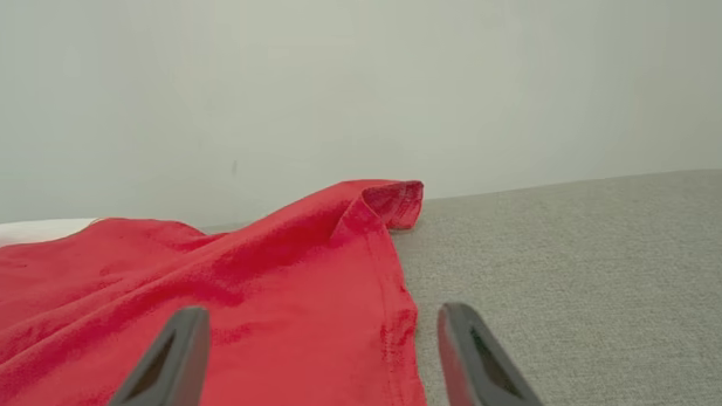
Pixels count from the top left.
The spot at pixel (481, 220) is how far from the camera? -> approx. 0.429 m
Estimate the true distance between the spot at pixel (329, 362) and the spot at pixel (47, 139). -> approx. 0.526 m
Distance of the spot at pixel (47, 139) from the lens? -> approx. 0.646 m
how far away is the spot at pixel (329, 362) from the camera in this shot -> approx. 0.273 m
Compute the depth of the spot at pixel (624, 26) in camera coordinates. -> approx. 0.601 m
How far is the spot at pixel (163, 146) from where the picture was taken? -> approx. 0.650 m
